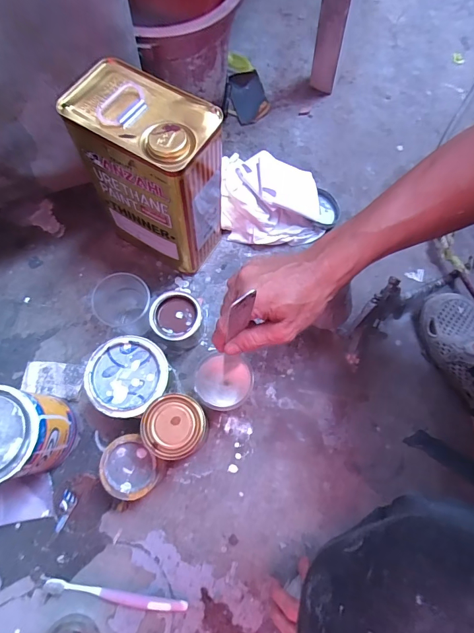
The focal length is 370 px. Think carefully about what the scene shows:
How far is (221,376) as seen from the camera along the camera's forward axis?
20.44 inches

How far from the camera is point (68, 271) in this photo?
0.626m

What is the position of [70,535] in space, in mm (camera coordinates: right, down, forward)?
(-224, 295, 500)

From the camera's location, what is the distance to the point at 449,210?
1.045 feet

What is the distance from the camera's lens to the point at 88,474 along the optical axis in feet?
1.719

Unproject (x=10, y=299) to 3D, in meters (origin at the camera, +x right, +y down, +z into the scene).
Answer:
(-0.372, -0.028, 0.607)

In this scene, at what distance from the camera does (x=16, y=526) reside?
0.500m

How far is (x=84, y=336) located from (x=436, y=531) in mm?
540

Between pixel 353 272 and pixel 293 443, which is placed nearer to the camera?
pixel 353 272

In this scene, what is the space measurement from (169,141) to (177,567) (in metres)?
0.531

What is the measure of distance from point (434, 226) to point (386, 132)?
535mm

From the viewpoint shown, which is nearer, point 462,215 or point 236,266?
point 462,215

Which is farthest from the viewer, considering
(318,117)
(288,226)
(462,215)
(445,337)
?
(318,117)

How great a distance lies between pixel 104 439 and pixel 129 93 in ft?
1.499

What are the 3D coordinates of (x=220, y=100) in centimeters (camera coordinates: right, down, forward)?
(-3.3, -42.0, 72.2)

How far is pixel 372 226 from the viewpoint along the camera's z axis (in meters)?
0.325

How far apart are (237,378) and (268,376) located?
0.265 feet

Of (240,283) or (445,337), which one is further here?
(445,337)

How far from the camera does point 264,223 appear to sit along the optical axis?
63.0cm

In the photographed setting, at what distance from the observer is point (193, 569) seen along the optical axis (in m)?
0.492

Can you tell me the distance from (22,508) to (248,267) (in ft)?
1.510

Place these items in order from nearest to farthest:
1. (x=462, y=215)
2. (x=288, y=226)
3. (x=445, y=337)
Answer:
(x=462, y=215)
(x=445, y=337)
(x=288, y=226)

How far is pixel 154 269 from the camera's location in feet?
2.062
